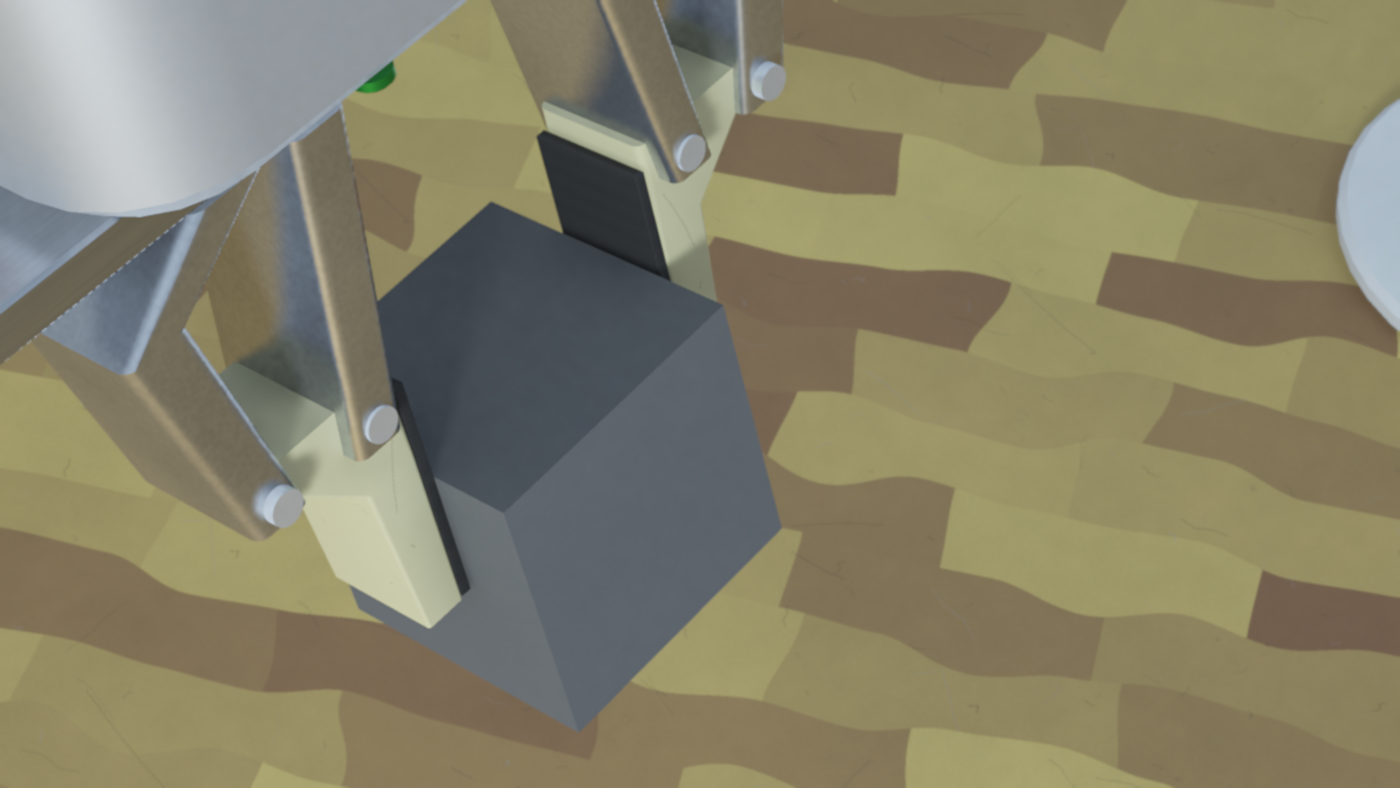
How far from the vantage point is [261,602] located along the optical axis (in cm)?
82.0

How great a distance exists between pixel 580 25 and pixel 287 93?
0.06 metres

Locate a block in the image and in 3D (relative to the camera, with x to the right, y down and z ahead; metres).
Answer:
(572,457), at (-0.015, 0.007, 0.391)

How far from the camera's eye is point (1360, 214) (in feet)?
2.92

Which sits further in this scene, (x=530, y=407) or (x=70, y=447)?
(x=70, y=447)

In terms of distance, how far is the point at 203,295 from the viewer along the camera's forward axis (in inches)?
34.73

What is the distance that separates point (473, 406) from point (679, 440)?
0.084ft

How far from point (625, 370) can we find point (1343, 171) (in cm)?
53.7

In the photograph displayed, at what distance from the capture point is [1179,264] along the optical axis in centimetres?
88.9

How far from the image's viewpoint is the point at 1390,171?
89.9cm

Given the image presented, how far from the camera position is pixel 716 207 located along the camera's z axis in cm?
90.2

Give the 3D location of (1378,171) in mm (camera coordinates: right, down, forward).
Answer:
(180, -59, 899)

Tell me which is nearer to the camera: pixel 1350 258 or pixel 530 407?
pixel 530 407

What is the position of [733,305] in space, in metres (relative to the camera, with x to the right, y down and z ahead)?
(0.009, -0.023, 0.880)

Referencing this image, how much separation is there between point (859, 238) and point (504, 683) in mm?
488

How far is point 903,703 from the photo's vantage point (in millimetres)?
801

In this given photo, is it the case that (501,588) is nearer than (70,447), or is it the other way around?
(501,588)

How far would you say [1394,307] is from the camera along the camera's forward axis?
0.87 m
